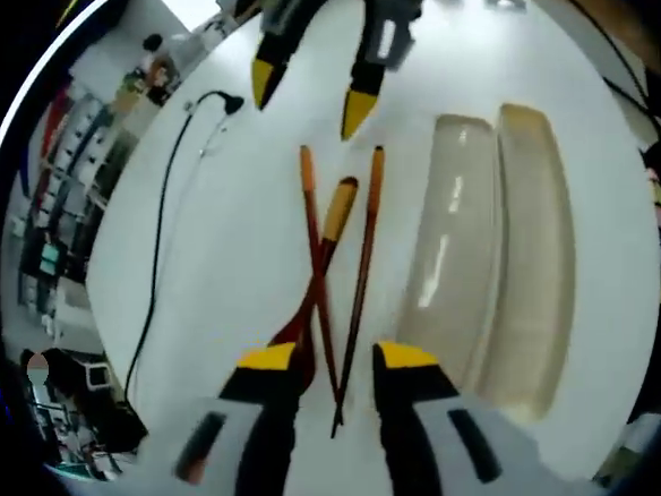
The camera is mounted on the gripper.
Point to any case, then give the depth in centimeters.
451,244, 15 centimetres

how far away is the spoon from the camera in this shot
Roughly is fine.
18 centimetres

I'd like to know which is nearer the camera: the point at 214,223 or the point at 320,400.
The point at 320,400

